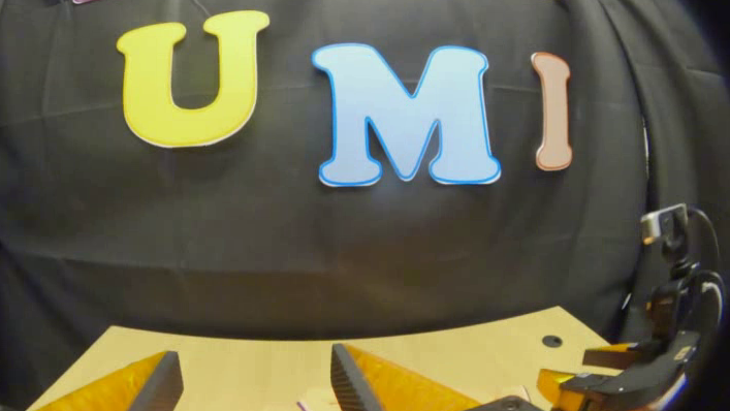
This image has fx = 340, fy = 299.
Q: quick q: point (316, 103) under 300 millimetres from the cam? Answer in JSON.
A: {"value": false}
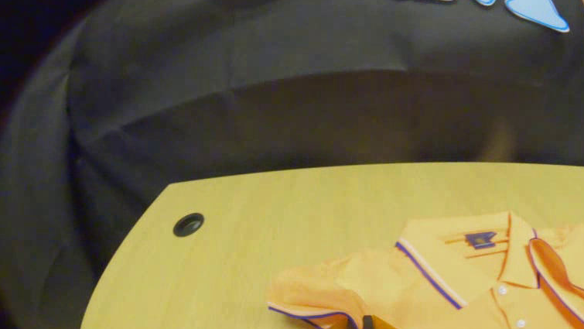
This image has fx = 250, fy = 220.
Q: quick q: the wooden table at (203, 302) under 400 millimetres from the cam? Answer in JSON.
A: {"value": true}
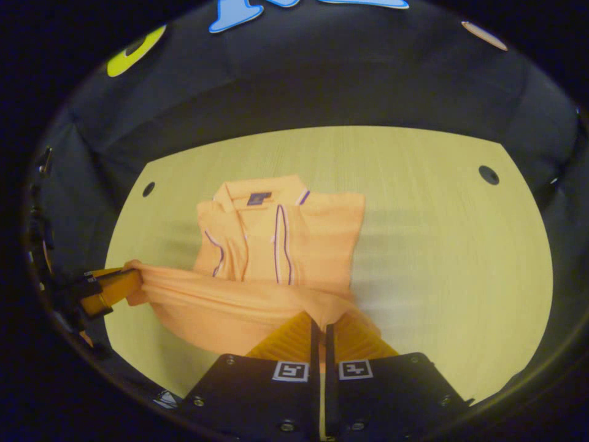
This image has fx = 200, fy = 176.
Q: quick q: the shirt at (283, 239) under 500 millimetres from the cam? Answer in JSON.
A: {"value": true}
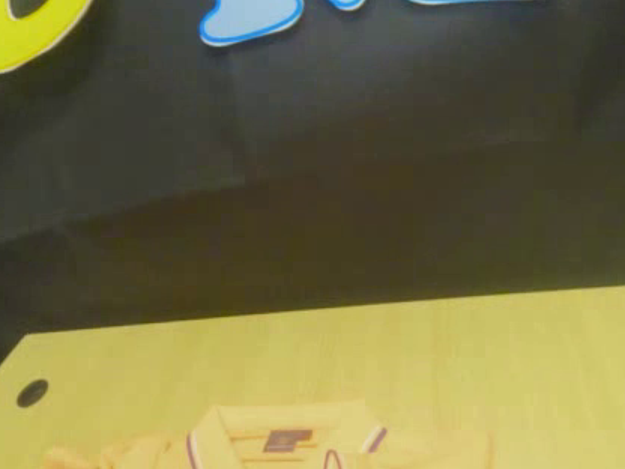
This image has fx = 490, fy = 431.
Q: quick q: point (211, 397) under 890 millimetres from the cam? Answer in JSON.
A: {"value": true}
